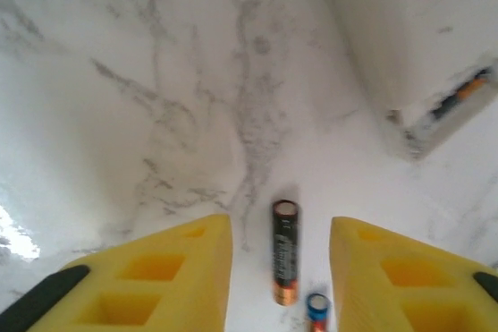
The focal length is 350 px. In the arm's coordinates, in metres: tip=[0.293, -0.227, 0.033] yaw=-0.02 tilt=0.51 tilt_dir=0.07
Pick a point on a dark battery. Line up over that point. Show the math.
Dark battery: at (284, 209)
Spot straight below the gripper: (248, 187)
Offset right in the picture ~ 0.010 m
Offset up in the picture ~ -0.010 m
Picture right, in the arm's axes = (cos(yaw), sin(yaw)) = (cos(-0.02), sin(-0.02)) = (1.000, -0.020)
Picture up, in the arm's axes = (-sin(yaw), cos(yaw)) = (0.020, 1.000)
Move = offset right * picture right + offset up * picture up = 0.010 * (1.000, -0.020) + (-0.010) * (0.020, 1.000) = (0.010, -0.010) m
New position = tip + move = (0.293, -0.227) + (0.010, -0.010) = (0.303, -0.237) m
Length of the move = sqrt(0.010**2 + (-0.010)**2) = 0.014 m
Lined up already (within 0.02 m)? 0.014 < 0.02, so yes
